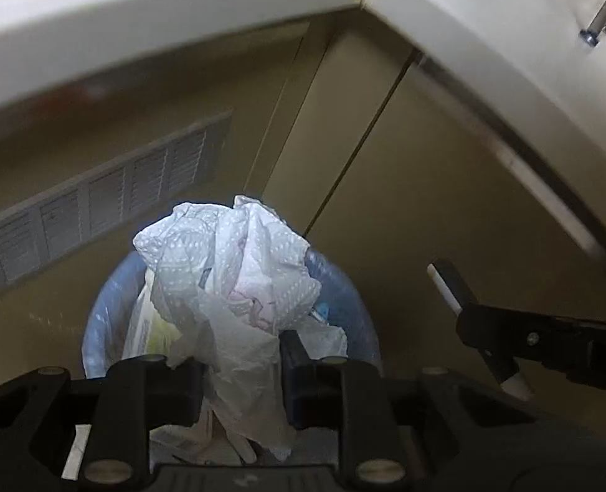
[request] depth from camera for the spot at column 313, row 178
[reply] 19 in
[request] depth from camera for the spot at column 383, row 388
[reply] 4 in
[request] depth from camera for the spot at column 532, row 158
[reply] 12 in
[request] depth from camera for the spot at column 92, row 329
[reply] 13 in
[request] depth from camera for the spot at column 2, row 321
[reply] 13 in
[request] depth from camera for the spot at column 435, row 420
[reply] 3 in
